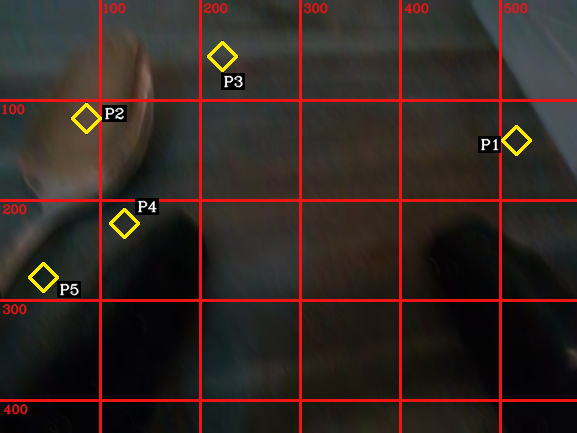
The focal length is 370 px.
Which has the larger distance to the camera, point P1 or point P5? When point P1 and point P5 are compared by camera distance, the farther is point P1.
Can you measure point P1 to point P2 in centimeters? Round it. The straight-line distance between point P1 and point P2 is 14 centimetres.
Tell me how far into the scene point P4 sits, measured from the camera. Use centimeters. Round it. In camera coordinates, point P4 has a depth of 10 centimetres.
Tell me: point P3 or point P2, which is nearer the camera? When point P3 and point P2 are compared by distance to the camera, the closer is point P2.
